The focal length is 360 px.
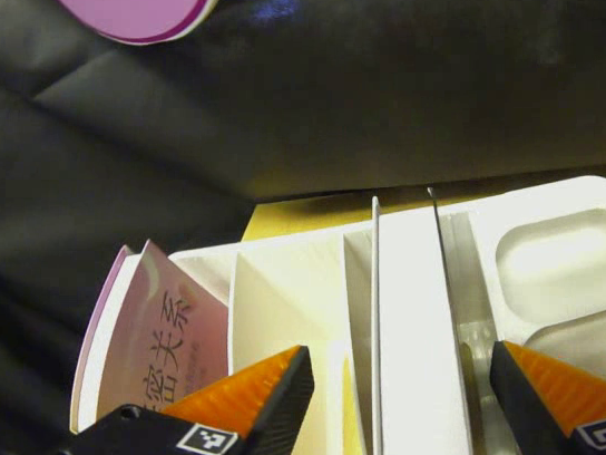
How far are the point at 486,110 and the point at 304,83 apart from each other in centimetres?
15.6

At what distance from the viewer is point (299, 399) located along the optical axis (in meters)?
0.13

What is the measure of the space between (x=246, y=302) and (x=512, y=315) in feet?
0.55

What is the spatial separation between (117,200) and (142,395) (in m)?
0.33

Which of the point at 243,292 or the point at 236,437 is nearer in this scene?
the point at 236,437

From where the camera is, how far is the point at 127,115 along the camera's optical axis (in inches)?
12.54

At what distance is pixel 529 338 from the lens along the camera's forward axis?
0.14 metres

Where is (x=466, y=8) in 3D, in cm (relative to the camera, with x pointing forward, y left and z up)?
(17.0, -9.6, 16.1)

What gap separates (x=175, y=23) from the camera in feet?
0.63

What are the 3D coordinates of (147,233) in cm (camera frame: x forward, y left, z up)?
(47.9, 22.5, -1.5)

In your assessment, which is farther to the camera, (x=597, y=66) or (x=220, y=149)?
(x=220, y=149)

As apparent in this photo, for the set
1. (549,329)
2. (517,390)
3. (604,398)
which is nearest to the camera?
(604,398)

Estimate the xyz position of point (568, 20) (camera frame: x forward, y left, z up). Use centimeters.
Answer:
(15.2, -17.1, 16.2)

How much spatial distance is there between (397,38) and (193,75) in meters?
0.17

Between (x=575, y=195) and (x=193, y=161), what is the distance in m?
0.37

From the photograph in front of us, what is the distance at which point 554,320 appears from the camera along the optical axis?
14.3cm

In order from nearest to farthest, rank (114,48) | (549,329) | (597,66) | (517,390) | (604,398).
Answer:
(604,398), (517,390), (549,329), (597,66), (114,48)

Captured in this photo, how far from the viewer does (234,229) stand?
557 millimetres

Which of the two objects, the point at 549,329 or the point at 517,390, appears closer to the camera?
the point at 517,390

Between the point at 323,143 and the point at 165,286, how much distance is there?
0.686 ft

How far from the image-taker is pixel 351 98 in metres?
0.27

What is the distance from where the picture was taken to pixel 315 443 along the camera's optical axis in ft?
0.90

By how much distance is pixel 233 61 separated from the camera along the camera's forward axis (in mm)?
249
